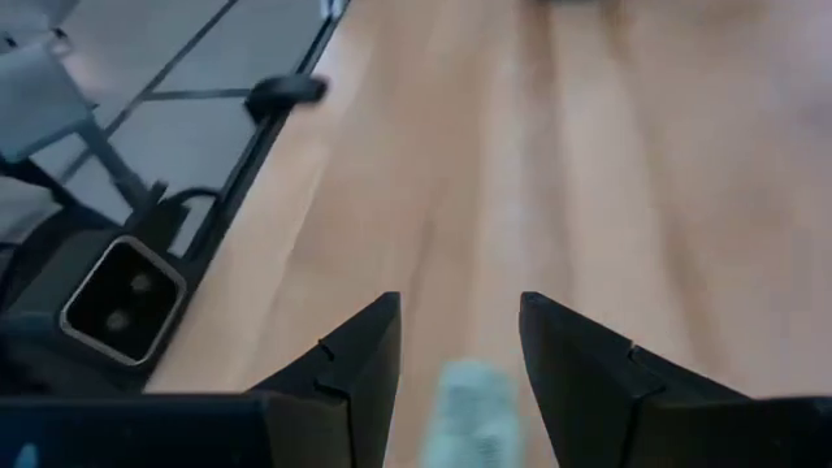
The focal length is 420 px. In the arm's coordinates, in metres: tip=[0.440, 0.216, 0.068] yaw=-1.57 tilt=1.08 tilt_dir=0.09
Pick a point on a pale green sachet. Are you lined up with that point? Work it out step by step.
Pale green sachet: at (471, 403)
Going straight down, the gripper lands at: (475, 394)
Offset right in the picture ≈ -0.002 m
Offset up in the picture ≈ -0.003 m
Picture right, in the arm's axes = (cos(yaw), sin(yaw)) = (cos(-1.57), sin(-1.57)) = (0.001, -1.000)
Picture up, in the arm's axes = (-sin(yaw), cos(yaw)) = (1.000, 0.001)
Move = offset right · picture right + offset up · picture up = -0.002 · (0.001, -1.000) + (-0.003) · (1.000, 0.001) = (-0.003, 0.002) m
New position = tip + move = (0.440, 0.216) + (-0.003, 0.002) = (0.437, 0.218) m
Distance to move = √((-0.003)² + 0.002²) = 0.004 m
Lined up (within 0.02 m)? 0.004 < 0.02, so yes
